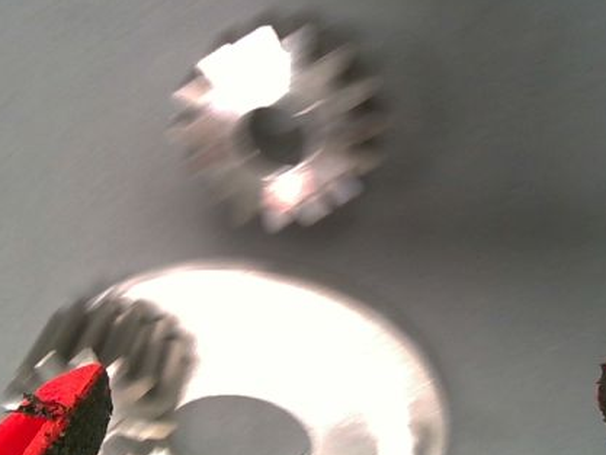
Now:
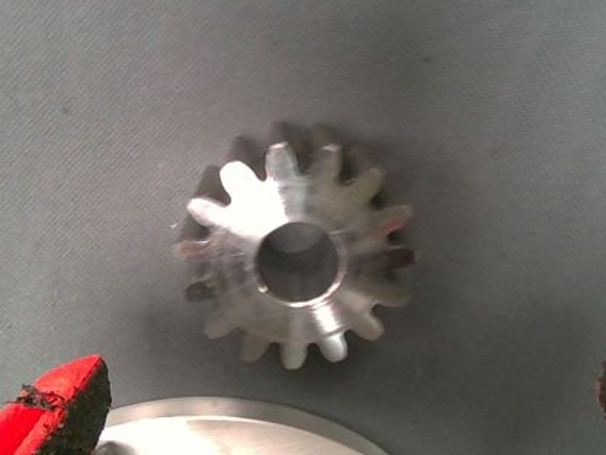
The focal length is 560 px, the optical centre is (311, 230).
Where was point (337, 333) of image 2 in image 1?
[309, 201]
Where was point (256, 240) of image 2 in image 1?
[233, 123]
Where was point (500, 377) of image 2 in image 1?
[475, 239]
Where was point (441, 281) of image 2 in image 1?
[416, 154]
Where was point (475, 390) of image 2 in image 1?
[453, 251]
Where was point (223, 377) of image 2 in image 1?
[232, 244]
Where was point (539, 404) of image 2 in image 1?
[512, 263]
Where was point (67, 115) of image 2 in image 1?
[75, 19]
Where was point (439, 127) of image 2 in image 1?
[406, 10]
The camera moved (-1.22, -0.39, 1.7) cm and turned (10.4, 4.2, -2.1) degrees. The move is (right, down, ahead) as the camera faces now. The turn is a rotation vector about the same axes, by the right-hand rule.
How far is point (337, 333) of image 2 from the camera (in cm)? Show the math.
Same point in image 1: (309, 201)
Lens distortion: small
Corrected for the turn = (309, 201) rotated by (-10.4, -4.2, 2.1) degrees = (267, 302)
Parallax in x = 267 - 337 = -70 px
Pixels from centre = 267 - 311 = -44 px
Depth = (focal length × move right - pixels from centre × move ahead) / parallax = (560 × (-1.22) - (-44) × 1.7) / (-70) = (-683.2 - (-74.8)) / (-70) = -608.4 / (-70) = 8.7 cm
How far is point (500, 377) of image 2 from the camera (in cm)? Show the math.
Same point in image 1: (475, 239)
Lens distortion: small
Corrected for the turn = (475, 239) rotated by (-10.4, -4.2, 2.1) degrees = (432, 346)
Parallax in x = 432 - 500 = -68 px
Pixels from centre = 432 - 311 = 121 px
Depth = (focal length × move right - pixels from centre × move ahead) / parallax = (560 × (-1.22) - 121 × 1.7) / (-68) = (-683.2 - 205.7) / (-68) = -888.9 / (-68) = 13.1 cm
